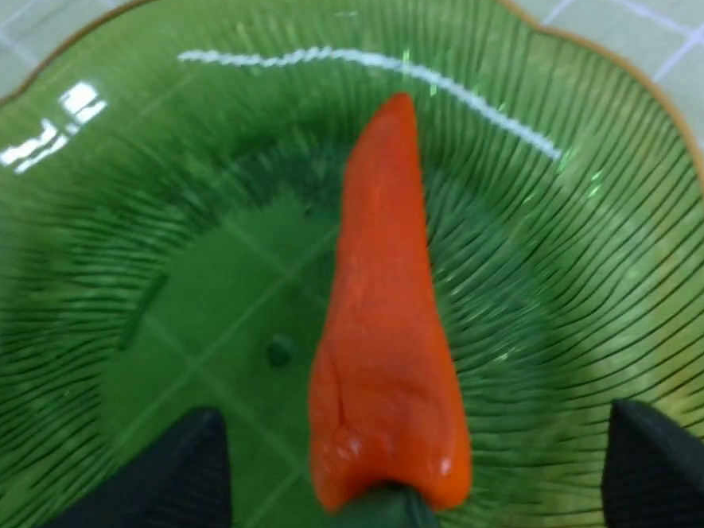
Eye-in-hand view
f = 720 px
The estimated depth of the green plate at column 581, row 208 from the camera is 212 millimeters.
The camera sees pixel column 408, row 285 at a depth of 194 millimeters.
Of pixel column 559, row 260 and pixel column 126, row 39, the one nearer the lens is pixel column 559, row 260.
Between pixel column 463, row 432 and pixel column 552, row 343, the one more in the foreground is pixel column 463, row 432.
